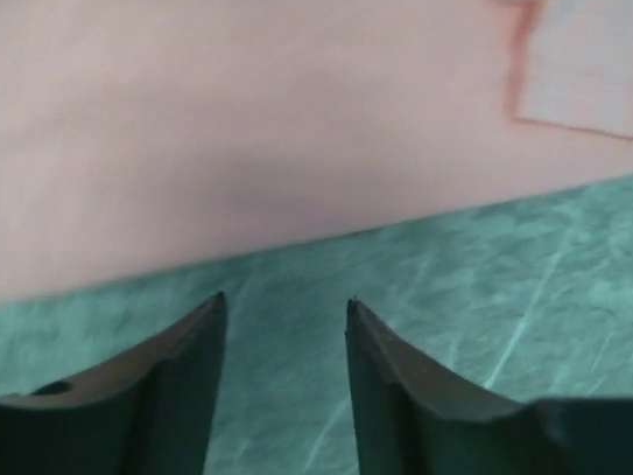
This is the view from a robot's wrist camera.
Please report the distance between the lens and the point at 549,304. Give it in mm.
257 mm
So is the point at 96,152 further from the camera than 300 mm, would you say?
no
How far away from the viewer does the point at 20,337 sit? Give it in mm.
157 mm
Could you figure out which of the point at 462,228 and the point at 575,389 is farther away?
the point at 575,389
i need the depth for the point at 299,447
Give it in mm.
212 mm
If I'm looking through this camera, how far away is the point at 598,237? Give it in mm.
261 mm
